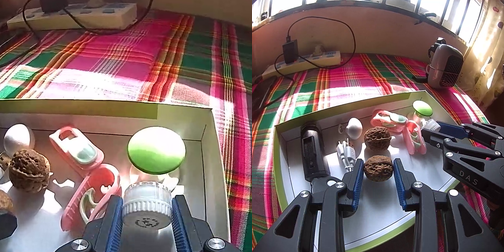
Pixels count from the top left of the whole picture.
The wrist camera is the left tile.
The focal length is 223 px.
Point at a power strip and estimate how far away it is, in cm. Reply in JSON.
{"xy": [74, 14], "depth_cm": 31.1}
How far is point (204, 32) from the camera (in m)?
0.317
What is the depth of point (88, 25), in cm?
31.2
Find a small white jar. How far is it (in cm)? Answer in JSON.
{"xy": [146, 205], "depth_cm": 10.7}
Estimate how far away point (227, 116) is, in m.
0.193
